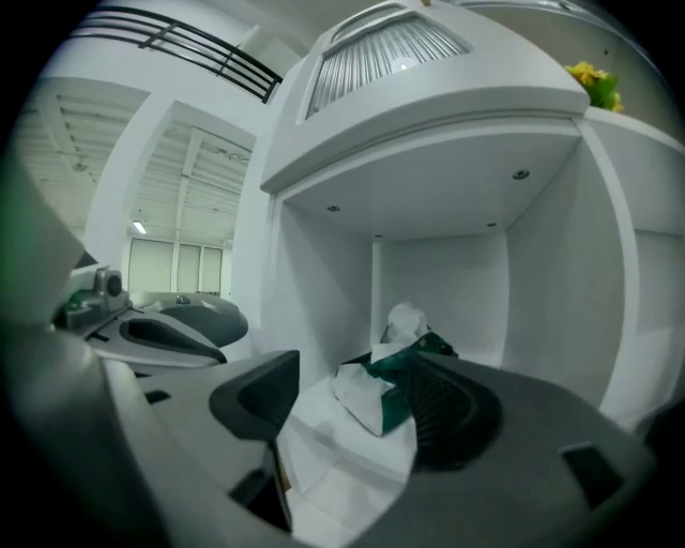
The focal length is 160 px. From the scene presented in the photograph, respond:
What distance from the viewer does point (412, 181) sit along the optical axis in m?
0.121

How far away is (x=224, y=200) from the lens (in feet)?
7.850

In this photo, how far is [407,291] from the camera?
1.011 feet

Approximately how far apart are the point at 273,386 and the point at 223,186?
3.049 metres

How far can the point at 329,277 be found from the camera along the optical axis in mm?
223

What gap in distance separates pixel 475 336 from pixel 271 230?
0.353 meters

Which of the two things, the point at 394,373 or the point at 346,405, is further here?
the point at 346,405

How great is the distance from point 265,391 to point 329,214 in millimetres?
188

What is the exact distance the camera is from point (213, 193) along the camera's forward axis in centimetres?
209.4

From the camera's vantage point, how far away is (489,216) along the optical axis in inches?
6.30

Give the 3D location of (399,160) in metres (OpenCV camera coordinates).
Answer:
(0.037, -0.079, 0.097)

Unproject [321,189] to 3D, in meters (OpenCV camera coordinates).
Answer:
(-0.024, -0.078, 0.142)

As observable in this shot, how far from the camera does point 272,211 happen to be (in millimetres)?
170

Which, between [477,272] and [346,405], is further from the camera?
[477,272]

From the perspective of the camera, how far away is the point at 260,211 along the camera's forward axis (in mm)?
758

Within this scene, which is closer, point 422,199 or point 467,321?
point 422,199

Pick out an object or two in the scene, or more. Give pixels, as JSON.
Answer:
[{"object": "pack", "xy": [401, 370]}]

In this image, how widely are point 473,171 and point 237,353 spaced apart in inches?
27.99
